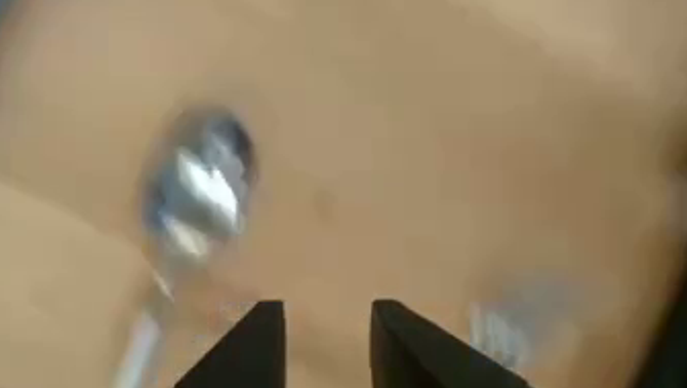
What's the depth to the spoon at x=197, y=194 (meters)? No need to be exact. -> 0.24 meters
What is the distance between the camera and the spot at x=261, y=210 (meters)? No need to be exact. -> 0.25 meters
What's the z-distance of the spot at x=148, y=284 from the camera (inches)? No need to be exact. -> 9 inches
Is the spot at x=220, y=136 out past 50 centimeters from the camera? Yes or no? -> no
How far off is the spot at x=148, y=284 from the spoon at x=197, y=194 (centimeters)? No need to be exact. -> 4 centimeters
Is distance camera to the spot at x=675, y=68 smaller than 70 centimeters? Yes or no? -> yes
